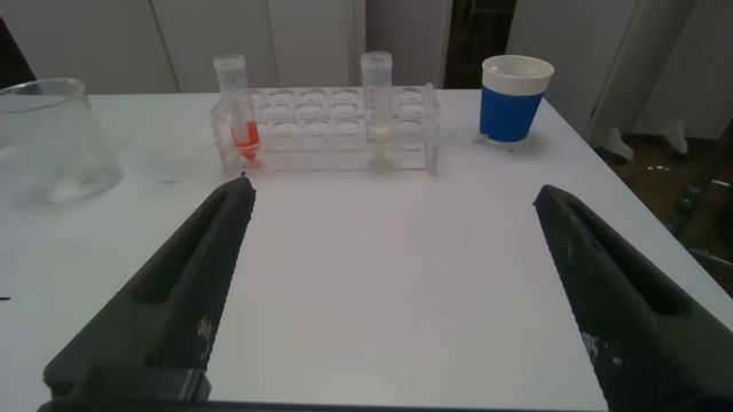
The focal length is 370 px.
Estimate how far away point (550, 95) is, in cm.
152.8
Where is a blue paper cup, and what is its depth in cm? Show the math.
Pixel: (512, 103)
Edges: (514, 142), (518, 56)
Size in pixels = √((518 − 514)² + (142 − 56)²) = 86 px
Actual size ≈ 10.4 cm
Depth = focal length × actual size ÷ size in pixels = 370 × 10.4 ÷ 86 = 44.7 cm
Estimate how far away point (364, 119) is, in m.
0.39
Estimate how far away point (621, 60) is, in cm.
137.2
